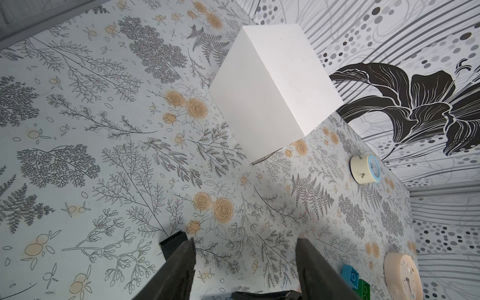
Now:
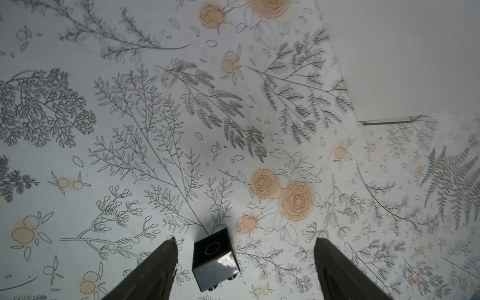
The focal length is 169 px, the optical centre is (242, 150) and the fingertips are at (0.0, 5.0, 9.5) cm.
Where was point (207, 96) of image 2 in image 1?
[167, 154]
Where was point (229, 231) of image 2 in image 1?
[182, 233]
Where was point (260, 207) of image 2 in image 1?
[200, 215]
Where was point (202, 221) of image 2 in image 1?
[164, 228]
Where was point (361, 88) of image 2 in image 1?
[246, 147]
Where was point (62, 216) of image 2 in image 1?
[66, 232]
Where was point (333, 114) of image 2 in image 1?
[236, 160]
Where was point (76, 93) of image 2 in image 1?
[90, 156]
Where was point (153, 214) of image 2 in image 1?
[131, 225]
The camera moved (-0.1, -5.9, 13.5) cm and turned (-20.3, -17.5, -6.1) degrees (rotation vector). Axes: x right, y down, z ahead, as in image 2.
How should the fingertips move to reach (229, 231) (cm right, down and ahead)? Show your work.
In image 1: (182, 233)
Lens distortion: small
Corrected for the turn = (182, 233) rotated by (20.3, 17.5, 6.1) degrees = (235, 161)
Shift in y = 161 - 231 = -70 px
Pixels from centre = 161 - 150 = 11 px
Depth = (focal length * move down - pixels from centre * move ahead) / shift = (169 * (-5.9) - 11 * 13.5) / (-70) = (-997.1 - 148.5) / (-70) = -1145.6 / (-70) = 16.4 cm
Right of the camera ≈ -1.3 cm
Down from the camera ≈ 7.3 cm
Offset = (right, down, depth) - fingertips = (-1.3, 7.3, 16.4) - (0.0, 5.0, 9.5) = (-1.3, 2.3, 6.9) cm
If I closed now, would that point be between the fingertips? no
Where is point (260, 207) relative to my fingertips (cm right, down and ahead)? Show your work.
In image 1: (200, 215)
Lens distortion: small
Corrected for the turn = (200, 215) rotated by (20.3, 17.5, 6.1) degrees = (251, 149)
Shift in y = 149 - 207 = -58 px
Pixels from centre = 149 - 150 = -1 px
Depth = (focal length * move down - pixels from centre * move ahead) / shift = (169 * (-5.9) - (-1) * 13.5) / (-58) = (-997.1 - (-13.5)) / (-58) = -983.6 / (-58) = 17.0 cm
Right of the camera ≈ 1.8 cm
Down from the camera ≈ 5.3 cm
Offset = (right, down, depth) - fingertips = (1.8, 5.3, 17.0) - (0.0, 5.0, 9.5) = (1.8, 0.3, 7.5) cm
If I closed now, would that point be between the fingertips? no
